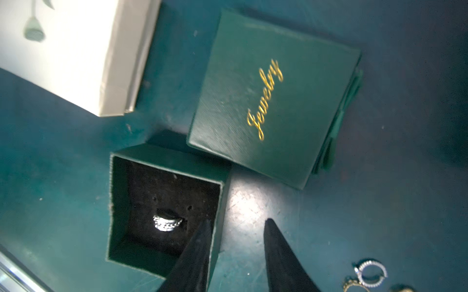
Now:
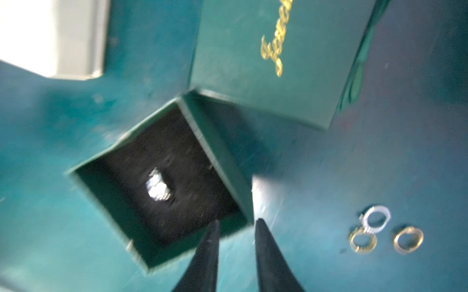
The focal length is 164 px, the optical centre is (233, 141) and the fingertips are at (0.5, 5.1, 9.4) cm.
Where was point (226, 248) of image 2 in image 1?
[221, 274]
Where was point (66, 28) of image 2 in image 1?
[114, 81]
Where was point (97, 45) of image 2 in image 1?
[134, 89]
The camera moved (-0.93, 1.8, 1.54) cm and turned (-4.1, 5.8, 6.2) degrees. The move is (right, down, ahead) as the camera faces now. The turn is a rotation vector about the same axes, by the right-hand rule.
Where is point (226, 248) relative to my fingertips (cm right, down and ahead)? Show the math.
In image 1: (221, 274)
Lens distortion: small, but non-square pixels can throw off triangulation
Estimated depth ≈ 14.0 cm
Right of the camera ≈ -0.6 cm
Down from the camera ≈ 8.5 cm
Offset = (right, down, depth) − fingertips = (-0.6, 8.5, 14.0) − (0.5, 5.1, 9.4) = (-1.1, 3.4, 4.6) cm
Between the fingers? no
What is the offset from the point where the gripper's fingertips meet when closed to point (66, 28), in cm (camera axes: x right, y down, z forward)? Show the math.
In image 1: (114, 81)
Lens distortion: small
With the camera's turn undone = (114, 81) rotated by (4.1, -5.8, -6.2) degrees = (75, 77)
Shift in y = 77 − 28 = 49 px
Pixels from centre = 77 − 141 = -64 px
Depth = (focal length × move down − pixels from centre × move ahead) ÷ shift = (164 × 1.8 − (-64) × 1.54) ÷ 49 = (295.2 − (-98.56)) ÷ 49 = 393.76 ÷ 49 = 8.0 cm
Right of the camera ≈ -8.2 cm
Down from the camera ≈ -5.2 cm
Offset = (right, down, depth) − fingertips = (-8.2, -5.2, 8.0) − (0.5, 5.1, 9.4) = (-8.7, -10.3, -1.4) cm
Between the fingers? no
